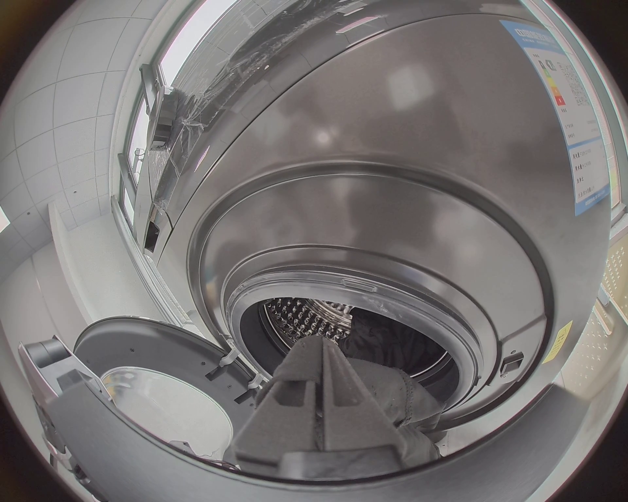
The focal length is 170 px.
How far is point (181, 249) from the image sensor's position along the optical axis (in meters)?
0.182

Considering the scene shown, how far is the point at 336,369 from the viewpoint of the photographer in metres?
0.064

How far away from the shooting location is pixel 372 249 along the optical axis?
97 mm

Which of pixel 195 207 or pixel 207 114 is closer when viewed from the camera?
pixel 207 114

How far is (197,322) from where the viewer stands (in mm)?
281

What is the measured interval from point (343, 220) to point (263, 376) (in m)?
0.345

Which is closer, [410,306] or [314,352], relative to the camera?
[314,352]

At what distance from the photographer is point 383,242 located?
9.2 cm

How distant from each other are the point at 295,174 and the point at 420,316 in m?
0.120

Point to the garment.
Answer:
(398, 399)

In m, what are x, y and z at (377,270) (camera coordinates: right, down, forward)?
(0.039, 0.012, 0.102)

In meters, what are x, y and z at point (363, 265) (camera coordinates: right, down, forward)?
(0.030, 0.009, 0.105)

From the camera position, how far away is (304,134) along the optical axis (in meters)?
0.077

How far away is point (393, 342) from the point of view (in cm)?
31.9

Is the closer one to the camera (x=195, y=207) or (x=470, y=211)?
(x=470, y=211)

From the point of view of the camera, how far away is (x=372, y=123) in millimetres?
64

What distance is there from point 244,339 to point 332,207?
0.235 m

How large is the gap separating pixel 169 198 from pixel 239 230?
0.100 m
